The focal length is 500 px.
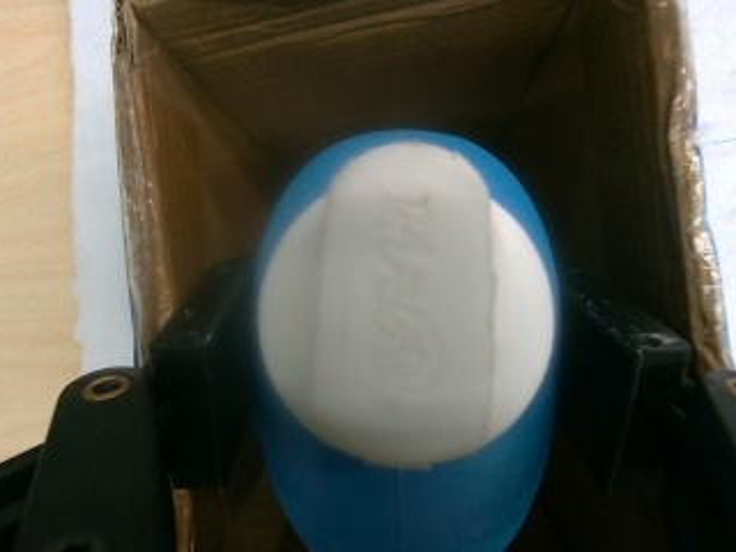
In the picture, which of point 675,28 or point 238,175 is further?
point 238,175

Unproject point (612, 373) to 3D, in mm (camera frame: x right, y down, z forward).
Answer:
(37, 15, 76)

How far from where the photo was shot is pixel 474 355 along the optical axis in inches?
2.57

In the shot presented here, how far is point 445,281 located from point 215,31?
0.064 meters

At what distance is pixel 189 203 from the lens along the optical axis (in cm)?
10.7

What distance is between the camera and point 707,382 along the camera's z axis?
0.229 ft

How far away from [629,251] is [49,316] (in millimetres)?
304

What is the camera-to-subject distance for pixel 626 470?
7.8 centimetres

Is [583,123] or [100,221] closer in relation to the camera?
[583,123]

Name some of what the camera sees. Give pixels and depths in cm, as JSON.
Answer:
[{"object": "box", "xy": [341, 70], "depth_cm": 10.3}]

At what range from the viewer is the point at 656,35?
0.086 m

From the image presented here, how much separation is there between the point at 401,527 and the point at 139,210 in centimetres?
7.4

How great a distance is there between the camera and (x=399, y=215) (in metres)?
0.066

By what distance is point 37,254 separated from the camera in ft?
0.939

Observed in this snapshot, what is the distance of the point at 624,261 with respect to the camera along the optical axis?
0.088m

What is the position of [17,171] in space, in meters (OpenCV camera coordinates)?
(-0.214, -0.064, 0.292)

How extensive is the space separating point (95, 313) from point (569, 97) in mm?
267

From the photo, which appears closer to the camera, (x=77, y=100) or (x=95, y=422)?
(x=95, y=422)
